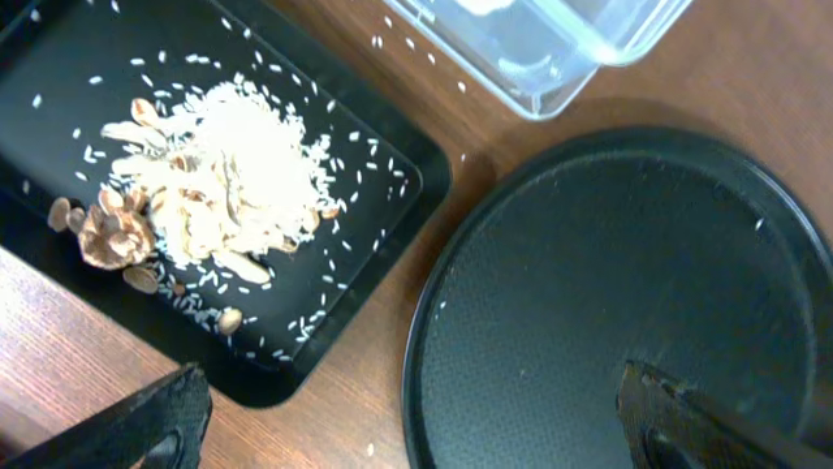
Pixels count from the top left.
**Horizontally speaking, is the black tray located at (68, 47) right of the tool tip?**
Nope

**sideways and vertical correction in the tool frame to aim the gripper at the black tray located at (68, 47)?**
Left 8.3 inches, up 2.5 inches

